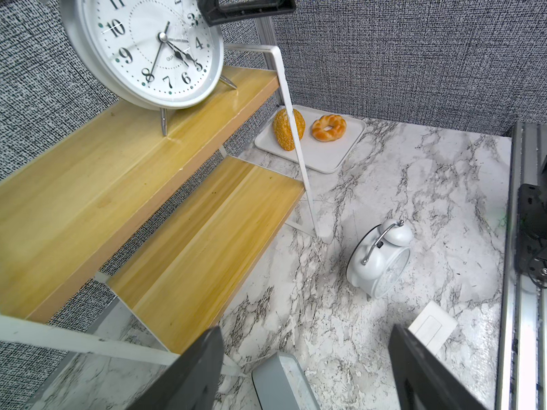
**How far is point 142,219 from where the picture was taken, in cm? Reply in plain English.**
In this image, the depth of point 142,219 is roughly 19.1cm.

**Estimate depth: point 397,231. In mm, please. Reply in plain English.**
From where the picture was taken, point 397,231 is about 324mm away.

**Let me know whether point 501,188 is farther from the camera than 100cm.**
No

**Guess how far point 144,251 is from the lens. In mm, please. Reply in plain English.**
Measured from the camera, point 144,251 is 388mm away.

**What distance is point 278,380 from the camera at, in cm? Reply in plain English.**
The camera is separated from point 278,380 by 29.2cm.

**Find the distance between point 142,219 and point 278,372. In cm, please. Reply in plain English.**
Taking depth into account, point 142,219 and point 278,372 are 24.6cm apart.

